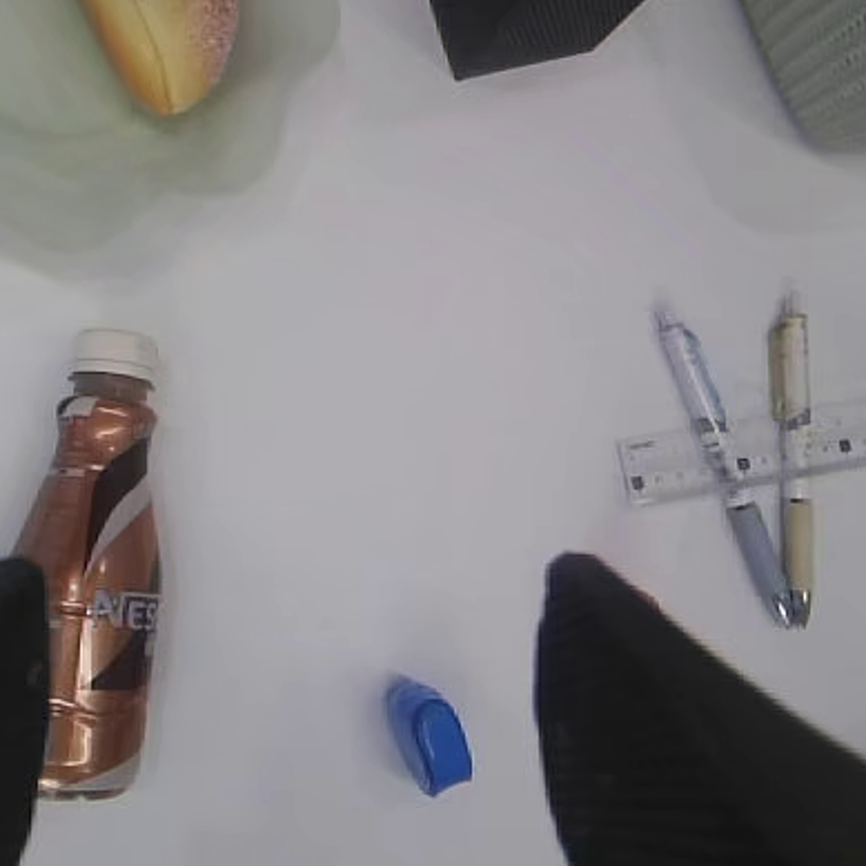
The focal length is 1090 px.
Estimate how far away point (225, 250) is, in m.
0.467
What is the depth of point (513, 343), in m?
0.480
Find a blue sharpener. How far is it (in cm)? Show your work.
Location: (424, 726)
Edge pixels: (404, 680), (452, 785)
Size in the image = √((452 - 404)² + (785 - 680)²) = 115 px
Physical size ≈ 4.2 cm
Distance from the camera = focal length × physical size / size in the image = 1090 × 4.2 / 115 = 39.8 cm
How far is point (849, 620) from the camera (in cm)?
48.3
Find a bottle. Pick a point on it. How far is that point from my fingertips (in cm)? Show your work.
Where the fingertips would meet: at (295, 635), depth ≈ 12.0 cm
Bottle: at (87, 537), depth ≈ 38.5 cm
Forward = object depth - fingertip depth = 38.5 - 12.0 = 26.5 cm
Right of the fingertips ≈ -6.8 cm
Down from the fingertips ≈ 3.5 cm
Total distance = √(forward² + right² + down²) = √(26.5² + (-6.8)² + 3.5²) = 27.6 cm
